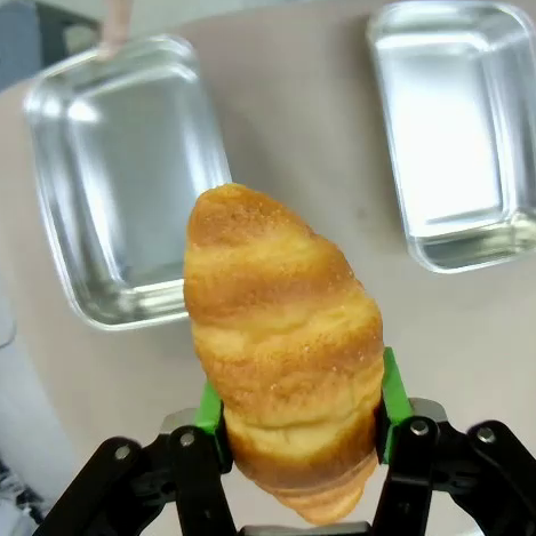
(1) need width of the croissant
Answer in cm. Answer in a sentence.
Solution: I'd estimate 5.5 centimetres.
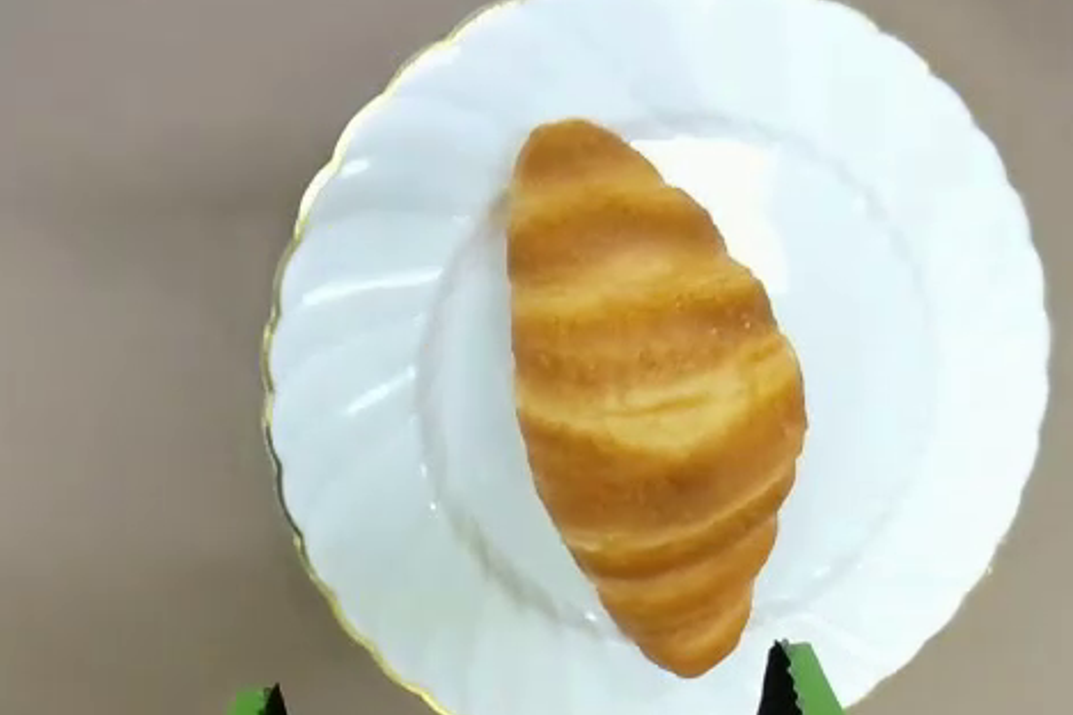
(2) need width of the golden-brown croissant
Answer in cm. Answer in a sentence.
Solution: I'd estimate 6.9 centimetres.
